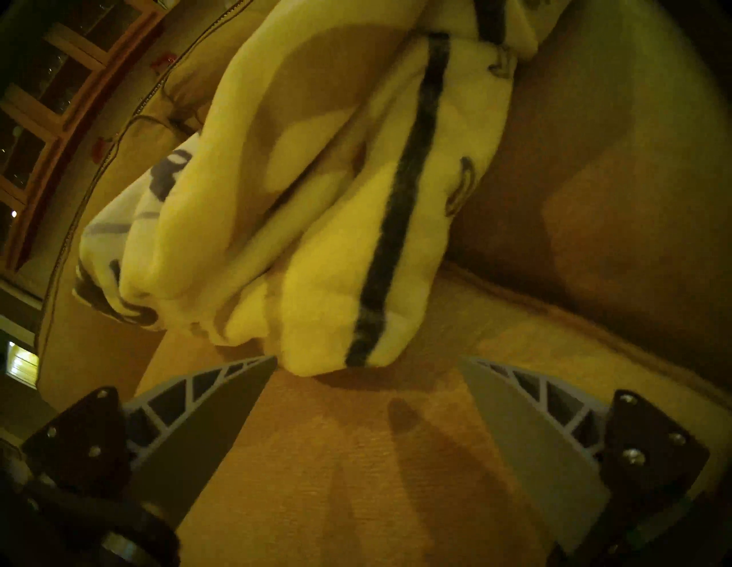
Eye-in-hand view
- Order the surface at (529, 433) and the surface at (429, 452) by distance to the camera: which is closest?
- Going with the surface at (529, 433).
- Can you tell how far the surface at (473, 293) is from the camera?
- That's 6.3 in.
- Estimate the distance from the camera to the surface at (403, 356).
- About 5.8 in from the camera.
